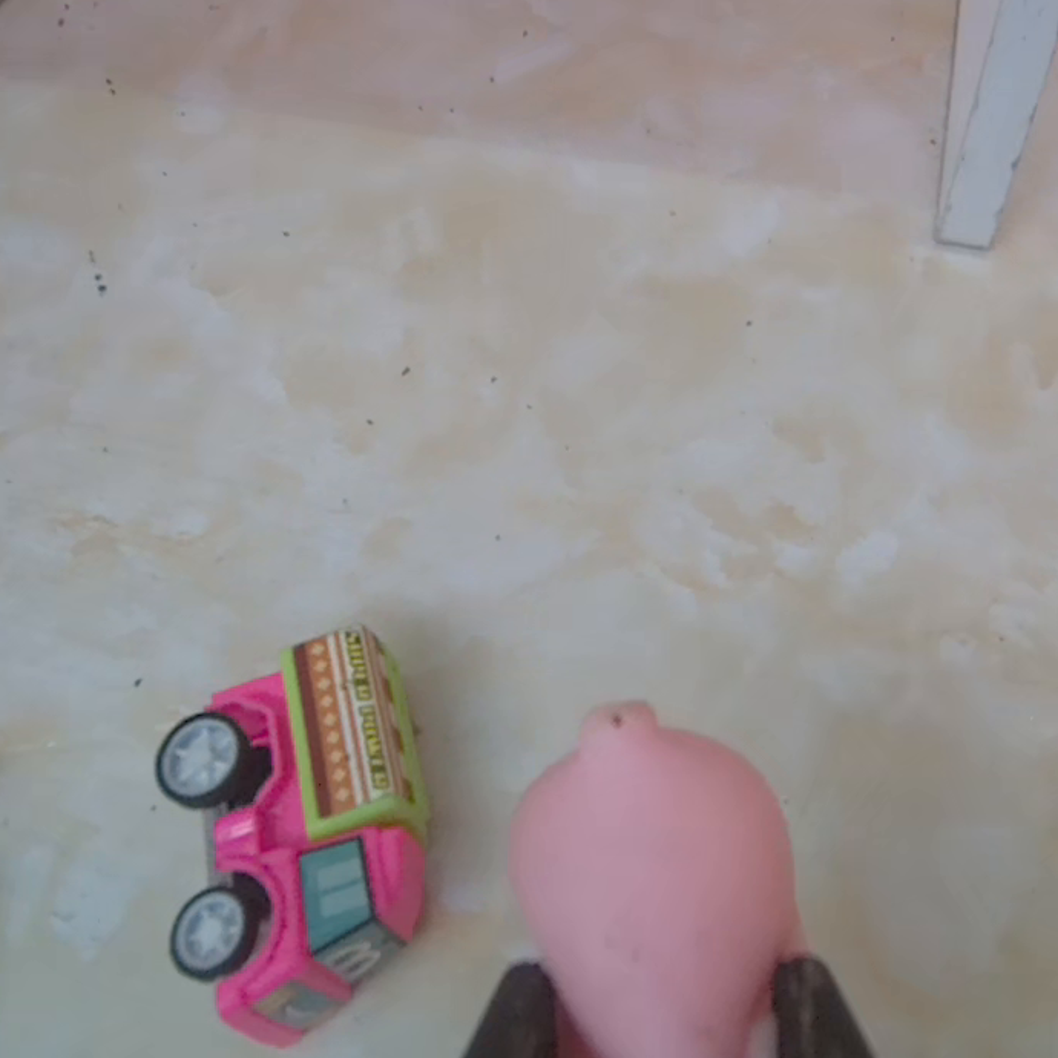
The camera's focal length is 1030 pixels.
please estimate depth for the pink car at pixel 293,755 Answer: I'd say 15.5 cm.
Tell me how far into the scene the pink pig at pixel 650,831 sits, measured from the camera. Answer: The camera is 8.8 cm from the pink pig at pixel 650,831.
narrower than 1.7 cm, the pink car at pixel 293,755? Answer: no
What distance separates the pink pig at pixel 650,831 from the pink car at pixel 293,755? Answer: Best guess: 8.8 cm.
